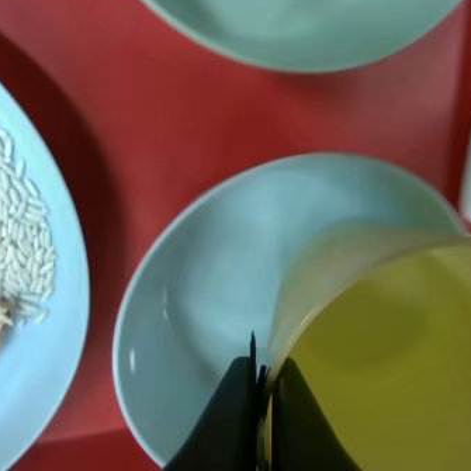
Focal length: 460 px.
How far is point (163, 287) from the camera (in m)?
0.17
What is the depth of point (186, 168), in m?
0.16
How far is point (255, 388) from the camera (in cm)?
8.4
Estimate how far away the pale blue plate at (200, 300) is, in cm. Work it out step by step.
Actual span ~ 13.0 cm
Edges: (115, 382), (394, 166)
Apparent span = sqrt((394 - 115)**2 + (382 - 166)**2) = 353 px
Depth = focal length * actual span / apparent span = 460 * 13.0 / 353 = 16.9 cm
